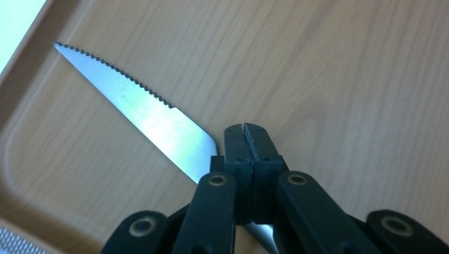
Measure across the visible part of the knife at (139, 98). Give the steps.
True size ≈ 1.9 cm
Edge pixels: (124, 114), (149, 89)
Size in pixels = √((149 − 124)² + (114 − 89)²) = 35 px
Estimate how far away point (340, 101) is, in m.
0.118
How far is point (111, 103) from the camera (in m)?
0.120
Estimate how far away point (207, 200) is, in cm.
6.1
